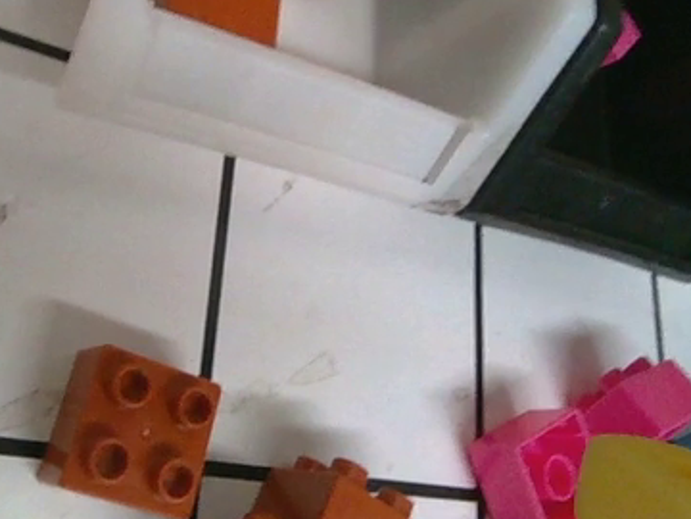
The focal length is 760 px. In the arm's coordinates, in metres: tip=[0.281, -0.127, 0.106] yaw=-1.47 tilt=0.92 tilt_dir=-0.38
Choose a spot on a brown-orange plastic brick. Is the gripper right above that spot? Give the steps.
Brown-orange plastic brick: pixel (131, 435)
Spot straight below the gripper: (41, 462)
Error right in the picture ≈ 0.018 m
Error up in the picture ≈ 0.005 m
Picture right, in the arm's axes = (cos(yaw), sin(yaw)) = (cos(-1.47), sin(-1.47)) = (0.101, -0.995)
Picture up, in the arm's axes = (-sin(yaw), cos(yaw)) = (0.995, 0.101)
Move = error right × picture right + error up × picture up = 0.018 × (0.101, -0.995) + 0.005 × (0.995, 0.101) = (0.007, -0.017) m
Goal = tip + move = (0.281, -0.127) + (0.007, -0.017) = (0.288, -0.144) m
Length of the move = √(0.007² + (-0.017)²) = 0.018 m
Lined up (within 0.02 m)? 0.018 < 0.02, so yes
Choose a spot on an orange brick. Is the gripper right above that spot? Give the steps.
Orange brick: pixel (233, 2)
Spot straight below the gripper: (41, 462)
Error right in the picture ≈ 0.033 m
Error up in the picture ≈ 0.111 m
Picture right, in the arm's axes = (cos(yaw), sin(yaw)) = (cos(-1.47), sin(-1.47)) = (0.101, -0.995)
Picture up, in the arm's axes = (-sin(yaw), cos(yaw)) = (0.995, 0.101)
Move = error right × picture right + error up × picture up = 0.033 × (0.101, -0.995) + 0.111 × (0.995, 0.101) = (0.114, -0.022) m
Goal = tip + move = (0.281, -0.127) + (0.114, -0.022) = (0.395, -0.149) m
Length of the move = √(0.114² + (-0.022)²) = 0.116 m
Lined up (within 0.02 m)? 0.116 ≥ 0.02, so no
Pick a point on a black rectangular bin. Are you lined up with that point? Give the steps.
Black rectangular bin: pixel (651, 160)
Spot straight below the gripper: (41, 462)
Error right in the picture ≈ 0.223 m
Error up in the picture ≈ 0.107 m
Picture right, in the arm's axes = (cos(yaw), sin(yaw)) = (cos(-1.47), sin(-1.47)) = (0.101, -0.995)
Picture up, in the arm's axes = (-sin(yaw), cos(yaw)) = (0.995, 0.101)
Move = error right × picture right + error up × picture up = 0.223 × (0.101, -0.995) + 0.107 × (0.995, 0.101) = (0.129, -0.211) m
Goal = tip + move = (0.281, -0.127) + (0.129, -0.211) = (0.410, -0.338) m
Length of the move = √(0.129² + (-0.211)²) = 0.247 m
Lined up (within 0.02 m)? 0.247 ≥ 0.02, so no
